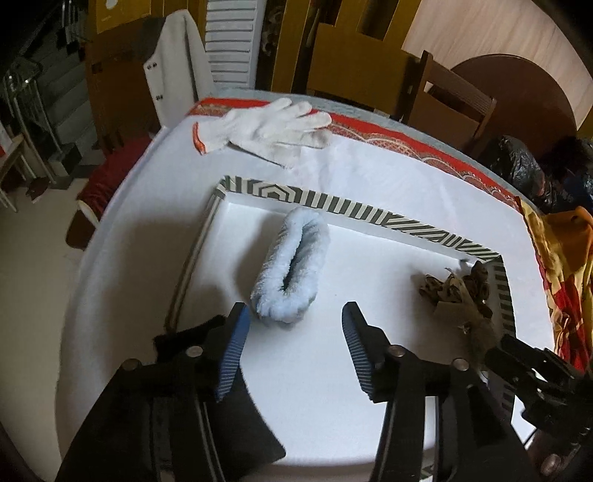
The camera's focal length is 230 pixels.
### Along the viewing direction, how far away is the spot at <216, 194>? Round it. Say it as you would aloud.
Seventeen centimetres.

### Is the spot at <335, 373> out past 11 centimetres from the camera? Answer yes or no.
Yes.

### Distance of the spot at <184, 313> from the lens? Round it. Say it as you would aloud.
Fourteen centimetres.

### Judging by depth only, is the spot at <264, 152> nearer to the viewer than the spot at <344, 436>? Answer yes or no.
No.

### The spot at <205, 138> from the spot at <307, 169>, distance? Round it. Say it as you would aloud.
Thirteen centimetres.

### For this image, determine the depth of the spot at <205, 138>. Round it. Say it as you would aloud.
Twenty-four centimetres.

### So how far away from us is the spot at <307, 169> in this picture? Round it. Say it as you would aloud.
Twenty-five centimetres.

